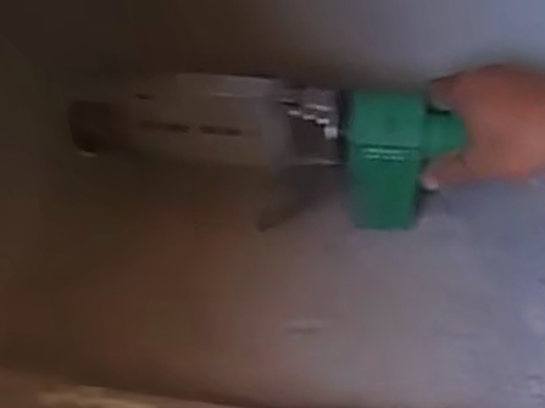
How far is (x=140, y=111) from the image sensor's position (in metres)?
0.632

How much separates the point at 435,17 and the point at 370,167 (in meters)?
0.117

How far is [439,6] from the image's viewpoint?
0.577 metres

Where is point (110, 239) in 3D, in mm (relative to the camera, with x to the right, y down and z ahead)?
(-121, 27, 655)

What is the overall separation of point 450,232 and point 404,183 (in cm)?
8.2

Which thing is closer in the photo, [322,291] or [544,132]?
[544,132]

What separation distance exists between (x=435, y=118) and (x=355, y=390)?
20.5 cm

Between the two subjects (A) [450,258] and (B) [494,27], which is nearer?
(B) [494,27]

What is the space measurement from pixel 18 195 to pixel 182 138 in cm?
12.5

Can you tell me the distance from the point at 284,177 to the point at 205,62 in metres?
0.171

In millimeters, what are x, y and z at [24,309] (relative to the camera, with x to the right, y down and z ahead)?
(-176, 76, 626)

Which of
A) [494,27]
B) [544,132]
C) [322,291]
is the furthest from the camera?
[322,291]

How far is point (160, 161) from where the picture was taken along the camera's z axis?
2.180 feet

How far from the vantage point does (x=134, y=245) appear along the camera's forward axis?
25.91 inches

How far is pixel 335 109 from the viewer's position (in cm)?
60.9

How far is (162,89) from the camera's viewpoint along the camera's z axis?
617 mm

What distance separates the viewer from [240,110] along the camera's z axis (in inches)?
24.61

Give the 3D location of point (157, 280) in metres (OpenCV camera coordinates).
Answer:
(-0.086, 0.058, 0.652)

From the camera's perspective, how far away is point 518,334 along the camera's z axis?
2.020ft

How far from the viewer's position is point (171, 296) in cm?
64.8

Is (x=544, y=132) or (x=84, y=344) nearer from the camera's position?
(x=544, y=132)

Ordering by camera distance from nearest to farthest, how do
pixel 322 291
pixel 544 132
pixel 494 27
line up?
pixel 544 132, pixel 494 27, pixel 322 291

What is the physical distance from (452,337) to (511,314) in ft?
0.155
